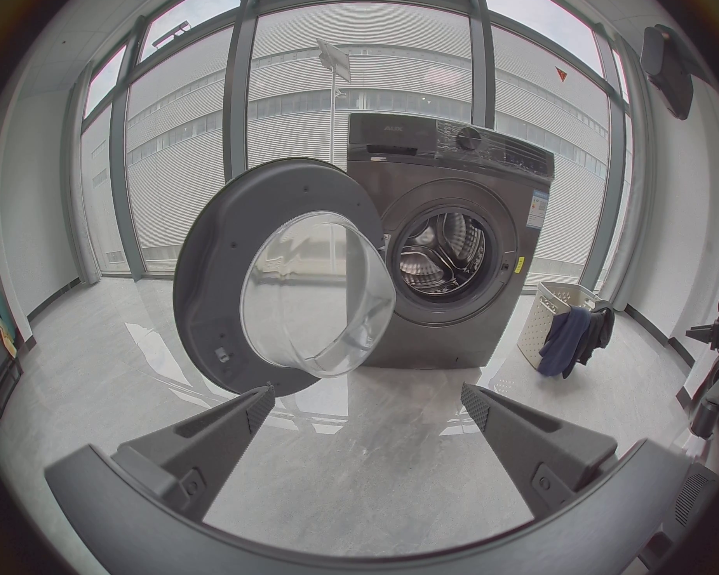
(1) What's the distance from my viewpoint to the spot at (451, 139)?
Solution: Around 15.2 inches
(2) Does the camera see the spot at (365, 389) at a greater distance than the spot at (289, 188)? Reply YES or NO.
Solution: YES
(3) Is it the spot at (382, 364) or the spot at (292, 384) that's farther from the camera?
Solution: The spot at (382, 364)
(4) Report the depth value at the spot at (489, 165).
Solution: Around 15.8 inches
(5) How far is the spot at (282, 443) from me, looking through this camera?
Solution: Around 19.3 inches
(6) Let me check the distance from the spot at (382, 364) to the spot at (292, 384).
Solution: Around 18.0 inches
